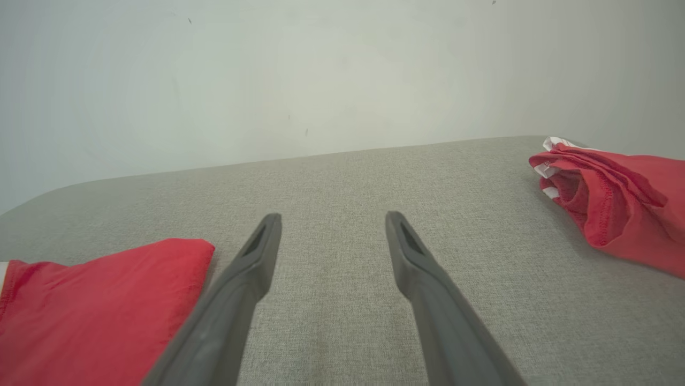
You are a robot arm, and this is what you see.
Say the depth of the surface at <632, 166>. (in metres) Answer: About 0.193 metres.
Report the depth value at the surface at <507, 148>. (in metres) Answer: Roughly 0.387 metres.
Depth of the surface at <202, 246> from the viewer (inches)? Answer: Depth: 9.1 inches.
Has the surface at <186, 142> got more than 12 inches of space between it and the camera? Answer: Yes.
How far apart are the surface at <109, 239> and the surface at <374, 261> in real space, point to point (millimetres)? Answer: That's roughly 299 millimetres.
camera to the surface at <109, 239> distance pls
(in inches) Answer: That's 11.4 inches.
